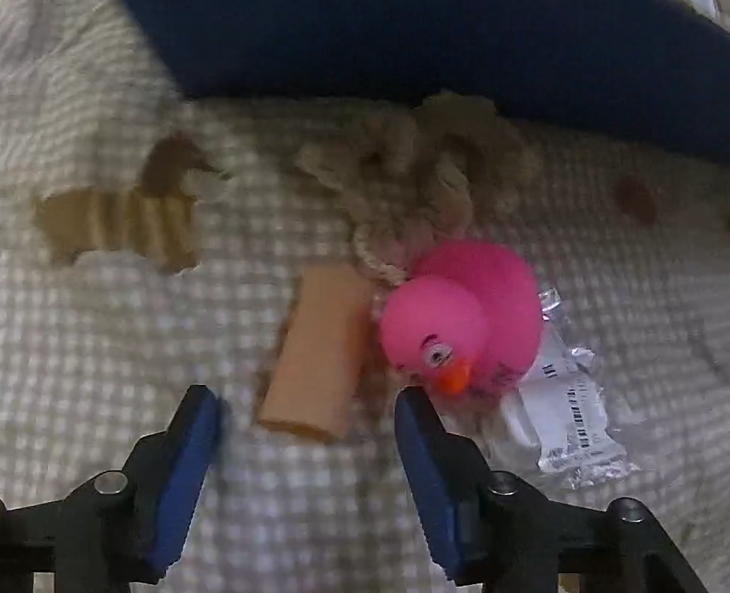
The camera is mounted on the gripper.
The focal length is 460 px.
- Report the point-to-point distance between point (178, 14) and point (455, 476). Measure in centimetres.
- I'd say 11.9 centimeters.
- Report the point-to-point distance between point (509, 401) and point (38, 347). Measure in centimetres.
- I'd say 14.9 centimeters.
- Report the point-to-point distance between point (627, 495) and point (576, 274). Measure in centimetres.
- I'd say 8.4 centimeters.
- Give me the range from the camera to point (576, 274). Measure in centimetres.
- I'd estimate 16.0 centimeters.
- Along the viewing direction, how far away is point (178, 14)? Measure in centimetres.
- 8.7 centimeters.
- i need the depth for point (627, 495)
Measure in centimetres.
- Roughly 13.0 centimeters.
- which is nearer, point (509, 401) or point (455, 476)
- Point (455, 476), I think.
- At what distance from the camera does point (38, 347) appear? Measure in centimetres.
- Looks like 12.0 centimeters.
